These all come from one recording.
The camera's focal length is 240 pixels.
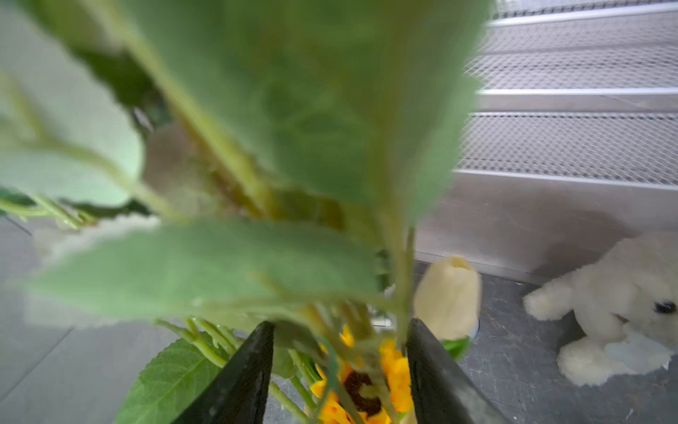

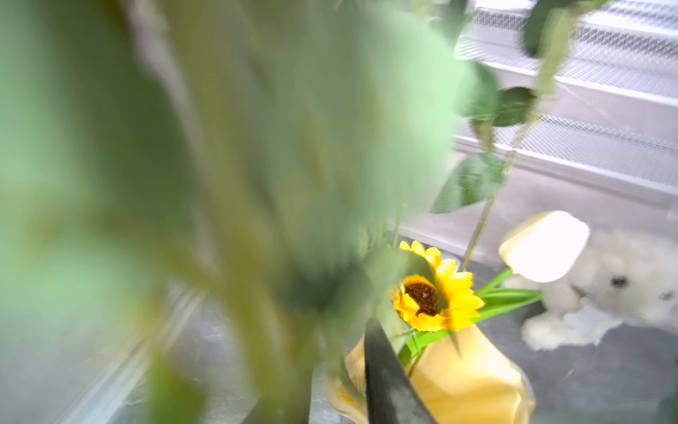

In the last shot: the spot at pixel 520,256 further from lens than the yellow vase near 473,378 No.
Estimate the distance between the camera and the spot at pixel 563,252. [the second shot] It's roughly 12.8 centimetres from the lens.
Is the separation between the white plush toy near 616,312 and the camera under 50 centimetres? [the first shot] Yes.
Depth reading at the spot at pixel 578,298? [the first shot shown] Estimated at 33.0 centimetres.
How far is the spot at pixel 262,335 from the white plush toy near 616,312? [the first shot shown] That's roughly 40.6 centimetres.
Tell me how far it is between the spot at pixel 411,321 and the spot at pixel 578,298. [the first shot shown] It's about 39.8 centimetres.
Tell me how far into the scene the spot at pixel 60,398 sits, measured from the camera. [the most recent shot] It's about 32.4 centimetres away.
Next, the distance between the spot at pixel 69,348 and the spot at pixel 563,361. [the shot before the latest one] Best guess: 68.8 centimetres.
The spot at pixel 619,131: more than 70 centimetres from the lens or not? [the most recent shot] No.
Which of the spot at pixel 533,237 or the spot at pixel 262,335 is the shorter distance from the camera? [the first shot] The spot at pixel 262,335 is the nearer one.
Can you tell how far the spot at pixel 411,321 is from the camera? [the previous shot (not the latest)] Somewhere near 9.1 centimetres.
